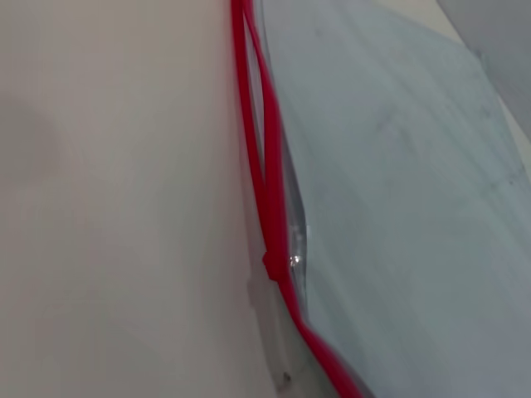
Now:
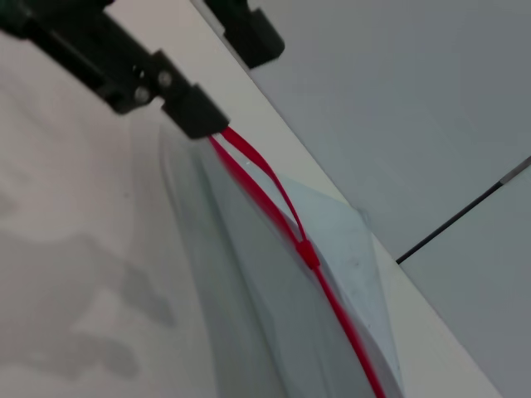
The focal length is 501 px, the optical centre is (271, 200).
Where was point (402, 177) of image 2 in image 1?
out of view
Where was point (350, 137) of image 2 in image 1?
out of view
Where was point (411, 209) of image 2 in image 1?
out of view
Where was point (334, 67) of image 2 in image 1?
out of view
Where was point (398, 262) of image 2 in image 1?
out of view
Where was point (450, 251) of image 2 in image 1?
out of view
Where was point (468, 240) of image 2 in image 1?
out of view
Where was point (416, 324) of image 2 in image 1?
out of view
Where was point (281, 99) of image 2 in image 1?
out of view
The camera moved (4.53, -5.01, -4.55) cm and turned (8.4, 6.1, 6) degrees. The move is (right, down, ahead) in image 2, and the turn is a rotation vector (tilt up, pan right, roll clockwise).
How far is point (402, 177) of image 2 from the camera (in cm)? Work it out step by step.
Same point in image 1: out of view, so can't triangulate
Depth ~ 41.7 cm
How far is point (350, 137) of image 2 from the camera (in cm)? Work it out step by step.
Same point in image 1: out of view, so can't triangulate
Depth ~ 44.3 cm
